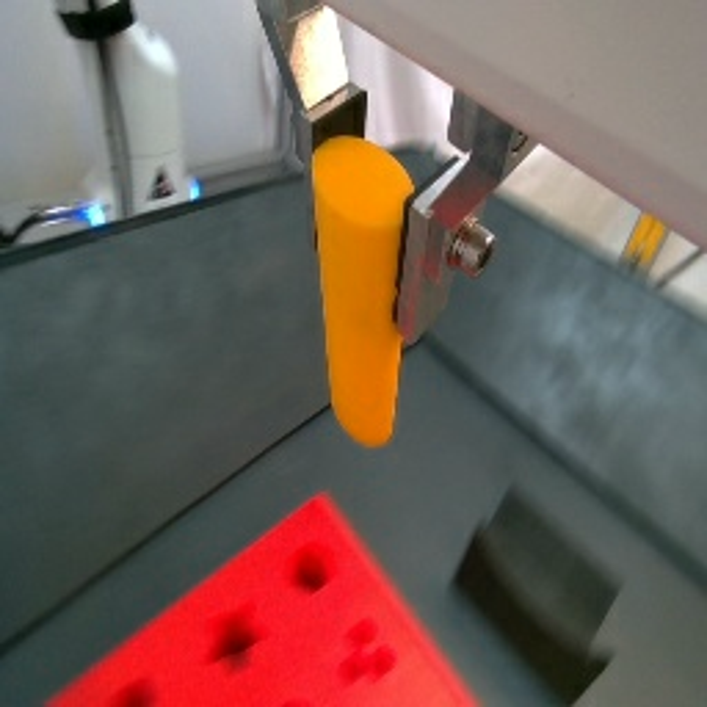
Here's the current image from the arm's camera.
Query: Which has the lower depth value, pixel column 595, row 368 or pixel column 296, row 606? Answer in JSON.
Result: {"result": "pixel column 296, row 606"}
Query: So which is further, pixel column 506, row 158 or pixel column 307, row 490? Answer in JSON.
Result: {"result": "pixel column 307, row 490"}
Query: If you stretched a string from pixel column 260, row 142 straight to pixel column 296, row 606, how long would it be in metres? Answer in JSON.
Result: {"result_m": 0.938}
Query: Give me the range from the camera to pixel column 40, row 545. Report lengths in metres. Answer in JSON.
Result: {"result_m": 0.344}
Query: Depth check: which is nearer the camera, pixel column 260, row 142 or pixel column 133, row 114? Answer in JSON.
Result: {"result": "pixel column 133, row 114"}
